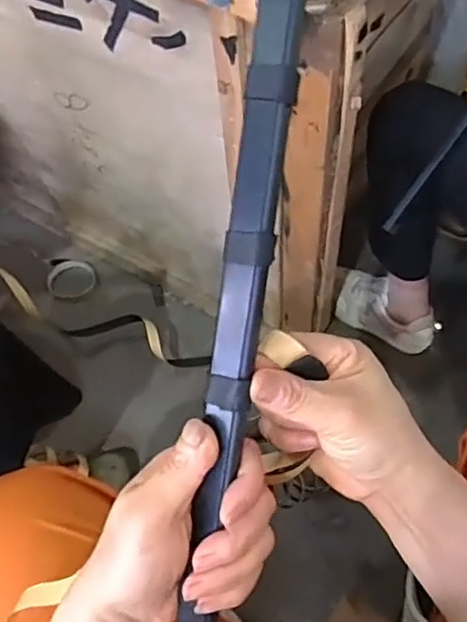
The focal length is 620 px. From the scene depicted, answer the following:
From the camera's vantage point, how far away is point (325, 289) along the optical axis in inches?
36.36

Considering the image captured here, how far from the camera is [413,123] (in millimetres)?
835

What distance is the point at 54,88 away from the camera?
88.0 cm

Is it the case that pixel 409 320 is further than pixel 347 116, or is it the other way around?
pixel 409 320

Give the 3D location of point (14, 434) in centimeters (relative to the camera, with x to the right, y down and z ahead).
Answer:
(-24.7, 14.2, 75.8)

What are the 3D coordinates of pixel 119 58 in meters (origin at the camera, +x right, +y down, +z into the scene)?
(-0.129, -0.296, 0.751)

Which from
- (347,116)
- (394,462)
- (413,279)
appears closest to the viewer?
(394,462)

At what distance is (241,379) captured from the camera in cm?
29.8

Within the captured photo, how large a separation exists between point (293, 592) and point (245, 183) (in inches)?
28.32

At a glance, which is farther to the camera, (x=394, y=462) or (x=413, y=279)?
(x=413, y=279)

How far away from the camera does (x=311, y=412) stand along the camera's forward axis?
0.308 m

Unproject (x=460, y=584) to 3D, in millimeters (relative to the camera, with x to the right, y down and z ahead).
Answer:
(127, 151, 333)

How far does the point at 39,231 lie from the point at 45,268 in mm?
95

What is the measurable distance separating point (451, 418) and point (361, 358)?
807 mm

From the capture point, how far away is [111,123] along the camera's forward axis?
34.34 inches

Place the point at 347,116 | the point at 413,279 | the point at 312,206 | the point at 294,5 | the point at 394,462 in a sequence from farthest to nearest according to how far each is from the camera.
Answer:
the point at 413,279 > the point at 312,206 > the point at 347,116 > the point at 394,462 > the point at 294,5

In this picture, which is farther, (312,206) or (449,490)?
(312,206)

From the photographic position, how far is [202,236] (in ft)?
3.111

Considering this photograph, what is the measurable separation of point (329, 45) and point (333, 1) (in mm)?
43

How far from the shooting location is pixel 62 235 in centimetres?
122.3

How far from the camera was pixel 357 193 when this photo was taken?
107.9 cm

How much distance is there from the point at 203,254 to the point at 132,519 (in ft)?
2.329

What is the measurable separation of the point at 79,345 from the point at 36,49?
457 millimetres
